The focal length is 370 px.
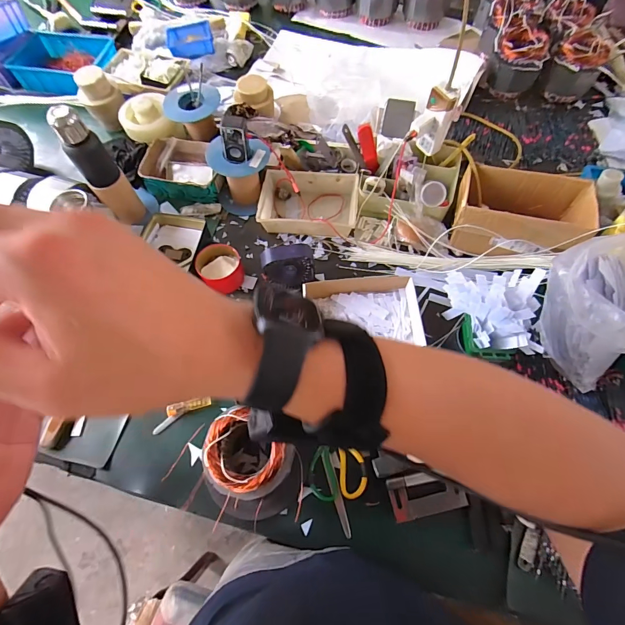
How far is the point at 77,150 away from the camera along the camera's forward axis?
30.65 inches

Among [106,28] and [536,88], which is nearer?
[536,88]

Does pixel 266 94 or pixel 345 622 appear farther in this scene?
pixel 266 94

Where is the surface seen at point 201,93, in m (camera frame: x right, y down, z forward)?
(-0.301, -0.590, 0.991)

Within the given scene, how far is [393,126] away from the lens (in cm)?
92.9

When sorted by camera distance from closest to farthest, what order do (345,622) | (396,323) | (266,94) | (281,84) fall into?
(345,622) → (396,323) → (266,94) → (281,84)

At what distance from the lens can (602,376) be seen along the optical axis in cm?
75.6

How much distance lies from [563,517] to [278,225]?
84.8cm

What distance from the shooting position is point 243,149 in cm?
86.6

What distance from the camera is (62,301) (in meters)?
0.13

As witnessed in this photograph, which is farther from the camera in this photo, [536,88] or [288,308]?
[536,88]

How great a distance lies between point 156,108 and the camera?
101.3 cm

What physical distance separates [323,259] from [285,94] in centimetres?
70.2

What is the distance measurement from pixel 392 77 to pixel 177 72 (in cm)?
68.4

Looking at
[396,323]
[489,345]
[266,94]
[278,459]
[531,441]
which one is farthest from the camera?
[266,94]

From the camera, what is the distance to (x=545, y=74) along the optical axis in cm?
106.9

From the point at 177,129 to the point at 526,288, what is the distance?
3.268 feet

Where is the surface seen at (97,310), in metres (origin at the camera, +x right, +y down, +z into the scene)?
(-0.081, -0.001, 0.138)

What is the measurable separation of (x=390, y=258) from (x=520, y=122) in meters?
0.67

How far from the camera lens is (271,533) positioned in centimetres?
67.1

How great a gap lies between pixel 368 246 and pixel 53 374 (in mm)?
844

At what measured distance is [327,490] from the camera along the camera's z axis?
0.70 m

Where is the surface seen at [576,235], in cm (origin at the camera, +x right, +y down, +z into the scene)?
(56.5, -16.5, 78.6)
